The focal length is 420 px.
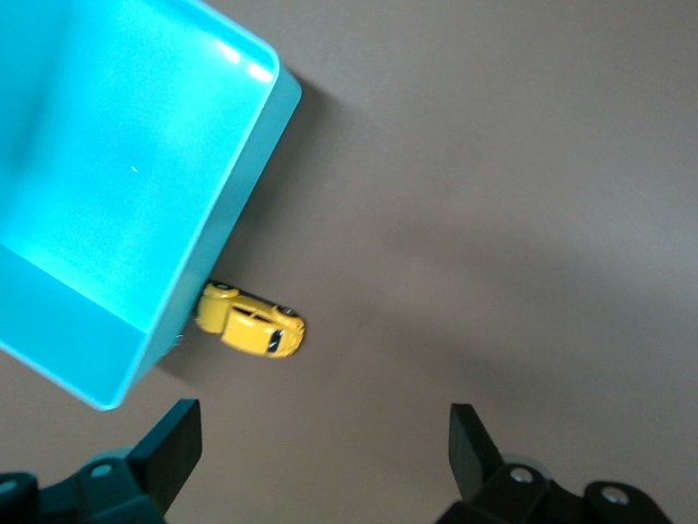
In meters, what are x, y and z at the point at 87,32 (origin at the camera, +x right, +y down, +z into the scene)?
(-0.239, -0.212, 0.379)

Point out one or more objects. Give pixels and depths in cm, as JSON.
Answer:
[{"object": "teal bin", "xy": [121, 165], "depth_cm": 40.7}, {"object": "yellow beetle car", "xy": [252, 324], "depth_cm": 39.6}]

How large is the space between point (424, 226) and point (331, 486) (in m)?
0.31

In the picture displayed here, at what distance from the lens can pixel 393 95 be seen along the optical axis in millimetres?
359

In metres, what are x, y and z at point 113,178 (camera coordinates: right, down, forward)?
(-0.234, -0.086, 0.411)

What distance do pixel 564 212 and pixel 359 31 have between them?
0.764ft

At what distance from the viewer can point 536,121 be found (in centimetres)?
35.0

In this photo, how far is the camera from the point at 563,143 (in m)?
0.35

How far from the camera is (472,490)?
0.12 m

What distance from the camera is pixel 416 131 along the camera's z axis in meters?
0.36

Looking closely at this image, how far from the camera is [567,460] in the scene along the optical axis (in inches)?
16.76

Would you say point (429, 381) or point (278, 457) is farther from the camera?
point (278, 457)

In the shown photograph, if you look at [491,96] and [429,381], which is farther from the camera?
[429,381]

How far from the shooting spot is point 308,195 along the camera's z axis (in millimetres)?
392

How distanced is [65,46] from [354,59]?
0.27m

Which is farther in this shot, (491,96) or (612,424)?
(612,424)

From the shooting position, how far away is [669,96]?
332 mm

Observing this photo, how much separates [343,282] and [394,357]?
3.62 inches
